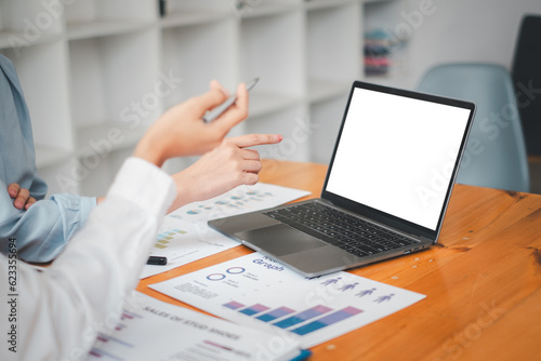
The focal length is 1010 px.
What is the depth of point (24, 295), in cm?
110.8
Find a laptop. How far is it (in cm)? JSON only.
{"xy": [369, 185], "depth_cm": 158.0}
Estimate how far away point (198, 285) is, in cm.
135.4
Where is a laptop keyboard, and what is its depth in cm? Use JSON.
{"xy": [340, 228], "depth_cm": 152.7}
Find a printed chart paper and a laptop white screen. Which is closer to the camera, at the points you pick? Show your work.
Printed chart paper: pixel (287, 298), depth ≈ 131.0 cm
Laptop white screen: pixel (398, 155), depth ≈ 154.8 cm
Depths: 131.0 < 154.8
Closer to the camera: printed chart paper
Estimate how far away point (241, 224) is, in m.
1.564
